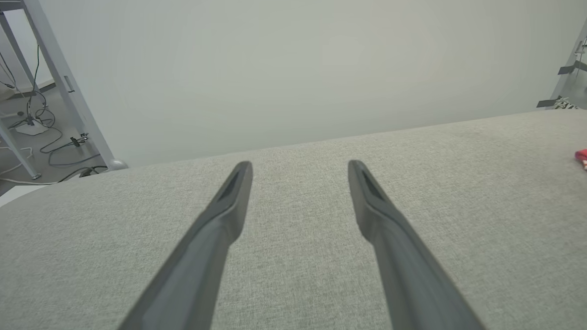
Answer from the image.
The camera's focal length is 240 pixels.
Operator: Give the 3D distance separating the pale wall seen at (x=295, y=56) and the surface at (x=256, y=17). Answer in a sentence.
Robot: The pale wall seen at (x=295, y=56) and the surface at (x=256, y=17) are 109 millimeters apart.
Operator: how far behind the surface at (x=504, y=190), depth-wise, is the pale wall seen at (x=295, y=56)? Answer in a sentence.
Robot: The range offset of the pale wall seen at (x=295, y=56) beyond the surface at (x=504, y=190) is 252 millimeters.
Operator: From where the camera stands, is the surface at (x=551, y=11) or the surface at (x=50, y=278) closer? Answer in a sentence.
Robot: Of the surface at (x=50, y=278) and the surface at (x=551, y=11), the one nearer the lens is the surface at (x=50, y=278).
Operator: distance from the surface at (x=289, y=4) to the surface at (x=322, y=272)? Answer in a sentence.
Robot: Between the surface at (x=289, y=4) and the surface at (x=322, y=272), the distance is 467 millimeters.
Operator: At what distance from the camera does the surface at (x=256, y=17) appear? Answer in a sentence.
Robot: Relative to the camera, the surface at (x=256, y=17) sits at a depth of 449 millimeters.
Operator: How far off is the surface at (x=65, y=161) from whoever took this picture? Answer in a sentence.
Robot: The surface at (x=65, y=161) is at a depth of 1129 millimeters.
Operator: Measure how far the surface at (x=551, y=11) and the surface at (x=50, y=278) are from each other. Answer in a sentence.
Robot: Measured in 3D, the distance from the surface at (x=551, y=11) to the surface at (x=50, y=278) is 965 millimeters.
